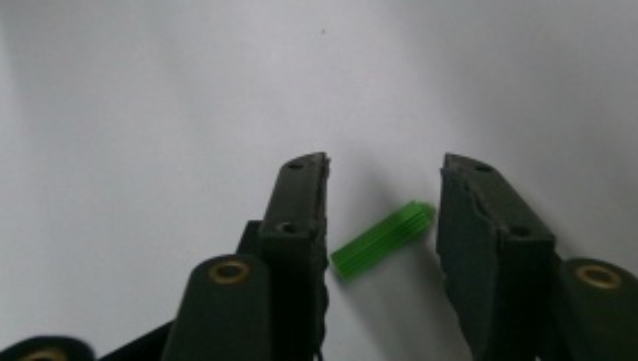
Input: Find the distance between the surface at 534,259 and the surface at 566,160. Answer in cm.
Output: 5.7
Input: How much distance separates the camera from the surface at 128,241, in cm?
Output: 13.2
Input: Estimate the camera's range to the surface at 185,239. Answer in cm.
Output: 12.9
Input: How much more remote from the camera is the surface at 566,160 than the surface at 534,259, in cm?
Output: 4.7
